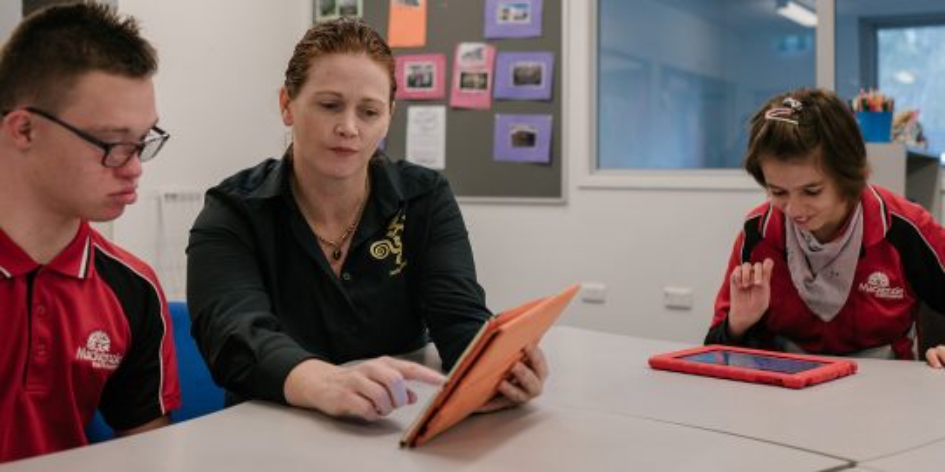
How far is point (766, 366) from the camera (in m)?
1.43
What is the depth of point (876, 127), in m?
2.69
